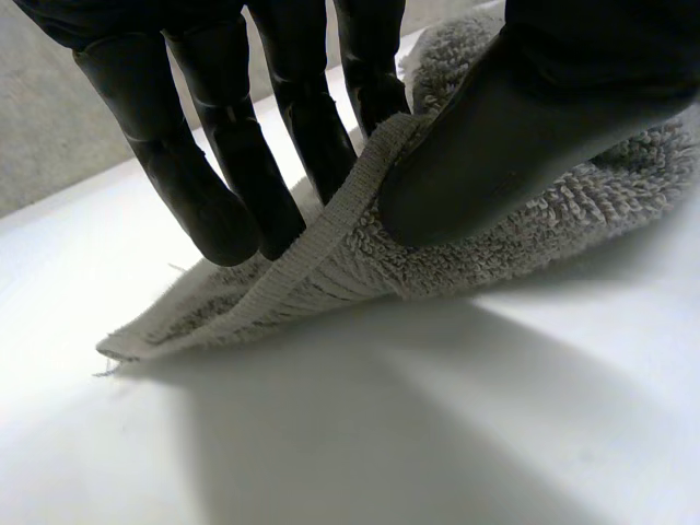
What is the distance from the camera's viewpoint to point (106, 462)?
0.202 m

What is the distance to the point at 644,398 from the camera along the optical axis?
16.7 centimetres

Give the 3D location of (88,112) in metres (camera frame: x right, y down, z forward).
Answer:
(-0.350, -0.206, 0.567)

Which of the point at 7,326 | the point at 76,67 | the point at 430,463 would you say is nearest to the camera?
the point at 430,463

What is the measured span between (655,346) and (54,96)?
0.673 metres

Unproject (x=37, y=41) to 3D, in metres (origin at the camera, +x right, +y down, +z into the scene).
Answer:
(-0.382, -0.275, 0.520)

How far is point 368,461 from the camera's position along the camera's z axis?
0.563 ft

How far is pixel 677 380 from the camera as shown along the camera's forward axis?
0.170m

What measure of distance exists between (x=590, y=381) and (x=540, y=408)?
0.99 inches

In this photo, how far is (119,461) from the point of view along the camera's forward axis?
201 mm

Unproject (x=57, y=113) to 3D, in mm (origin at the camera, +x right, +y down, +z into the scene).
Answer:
(-379, -198, 550)

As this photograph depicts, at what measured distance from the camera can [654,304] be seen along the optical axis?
19.8cm

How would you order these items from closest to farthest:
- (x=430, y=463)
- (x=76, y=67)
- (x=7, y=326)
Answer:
1. (x=430, y=463)
2. (x=7, y=326)
3. (x=76, y=67)

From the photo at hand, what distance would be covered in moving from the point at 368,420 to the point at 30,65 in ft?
2.001

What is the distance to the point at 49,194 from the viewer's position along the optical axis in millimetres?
567

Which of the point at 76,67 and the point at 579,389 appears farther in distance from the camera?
the point at 76,67

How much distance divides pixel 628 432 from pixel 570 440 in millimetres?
21

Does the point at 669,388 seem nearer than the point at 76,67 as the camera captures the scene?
Yes

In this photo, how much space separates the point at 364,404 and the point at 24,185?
58.5cm

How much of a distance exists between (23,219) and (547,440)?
0.581 m

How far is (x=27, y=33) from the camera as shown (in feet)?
1.684

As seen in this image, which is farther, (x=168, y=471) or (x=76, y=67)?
(x=76, y=67)

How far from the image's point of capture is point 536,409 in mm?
173
